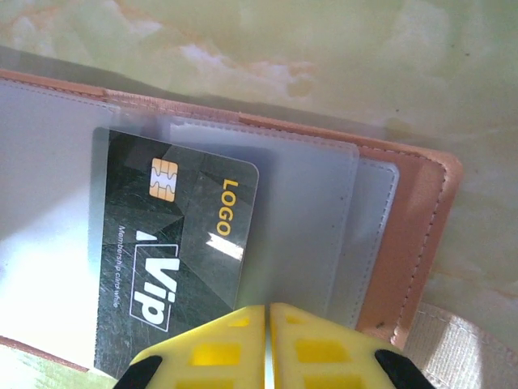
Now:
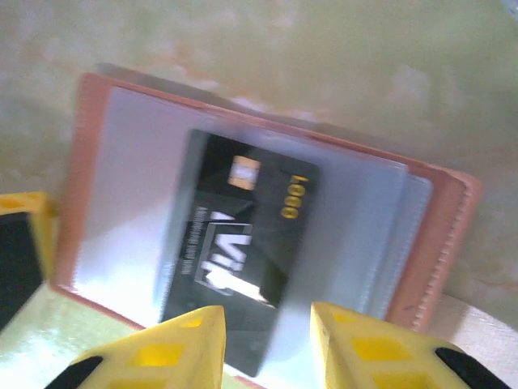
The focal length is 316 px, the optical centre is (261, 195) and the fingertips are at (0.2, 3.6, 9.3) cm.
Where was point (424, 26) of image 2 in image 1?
out of view
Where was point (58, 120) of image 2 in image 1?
out of view
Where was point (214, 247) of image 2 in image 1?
[145, 274]
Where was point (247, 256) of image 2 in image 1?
[178, 284]
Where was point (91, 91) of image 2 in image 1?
out of view
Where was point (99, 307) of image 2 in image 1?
[23, 346]
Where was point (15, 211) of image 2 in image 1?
out of view
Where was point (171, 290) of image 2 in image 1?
[104, 326]
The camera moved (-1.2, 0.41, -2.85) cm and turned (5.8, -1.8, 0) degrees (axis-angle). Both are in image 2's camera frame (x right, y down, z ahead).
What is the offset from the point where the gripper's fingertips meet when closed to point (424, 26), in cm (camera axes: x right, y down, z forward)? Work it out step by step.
Match in image 1: out of view, so can't triangulate
Estimated depth ~ 10.5 cm
Right of the camera = (x - centre x) * depth / focal length = (424 - 261) * 10.5 / 316 = 5.4 cm
Down from the camera = (y - centre y) * depth / focal length = (26 - 195) * 10.5 / 316 = -5.6 cm
Offset = (right, down, depth) - fingertips = (5.4, -5.6, 10.5) - (0.2, 3.6, 9.3) = (5.2, -9.2, 1.2) cm
Between the fingers? no
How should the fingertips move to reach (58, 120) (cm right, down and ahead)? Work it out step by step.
Match in image 1: out of view, so can't triangulate
Estimated depth ~ 15.4 cm
Right of the camera = (x - centre x) * depth / focal length = (58 - 261) * 15.4 / 316 = -9.9 cm
Down from the camera = (y - centre y) * depth / focal length = (120 - 195) * 15.4 / 316 = -3.7 cm
Offset = (right, down, depth) - fingertips = (-9.9, -3.7, 15.4) - (0.2, 3.6, 9.3) = (-10.1, -7.3, 6.1) cm
Between the fingers? no
